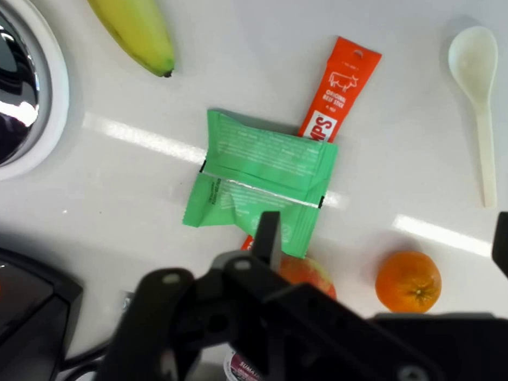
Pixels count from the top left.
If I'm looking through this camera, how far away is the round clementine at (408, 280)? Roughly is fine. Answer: 31 cm
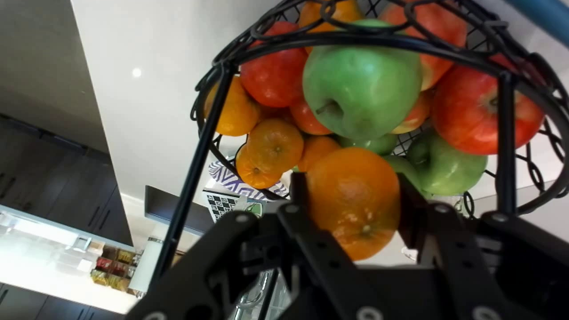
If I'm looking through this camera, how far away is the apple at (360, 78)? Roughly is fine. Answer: 18 cm
